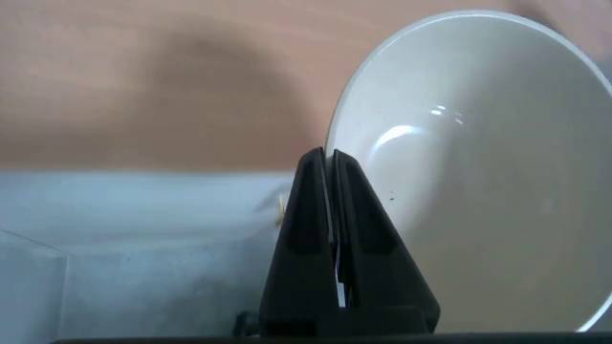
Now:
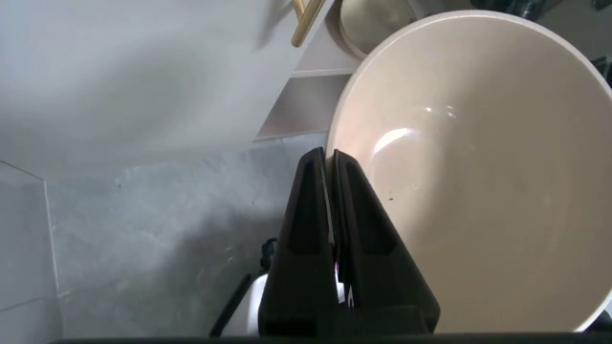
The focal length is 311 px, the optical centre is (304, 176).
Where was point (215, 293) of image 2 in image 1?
out of view
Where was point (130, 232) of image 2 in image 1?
[129, 300]
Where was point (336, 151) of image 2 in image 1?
on the gripper
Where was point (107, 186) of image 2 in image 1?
[117, 258]
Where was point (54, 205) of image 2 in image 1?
[71, 272]
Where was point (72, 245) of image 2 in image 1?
[78, 308]
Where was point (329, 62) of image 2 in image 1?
hidden
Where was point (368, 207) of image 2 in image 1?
on the gripper
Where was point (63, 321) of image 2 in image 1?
out of view
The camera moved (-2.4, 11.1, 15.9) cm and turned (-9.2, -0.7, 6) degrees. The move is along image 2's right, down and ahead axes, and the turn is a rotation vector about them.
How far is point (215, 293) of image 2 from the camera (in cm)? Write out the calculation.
Match in image 1: out of view, so can't triangulate
Estimated depth ≈ 75.4 cm
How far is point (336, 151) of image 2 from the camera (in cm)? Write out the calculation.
Match in image 1: it moves with the camera, so can't triangulate
Estimated depth ≈ 10.9 cm
